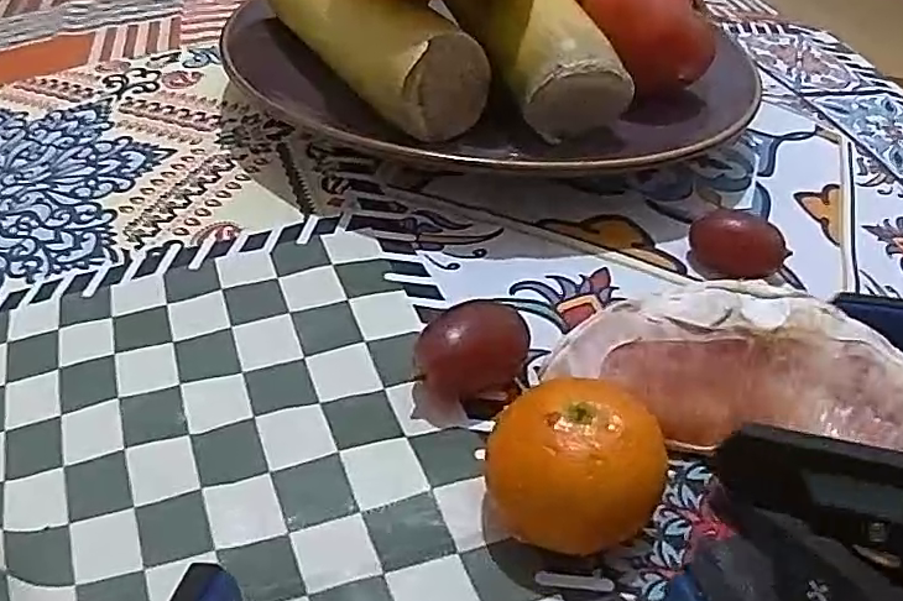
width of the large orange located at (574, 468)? 3 cm
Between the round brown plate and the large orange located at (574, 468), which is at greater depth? the round brown plate
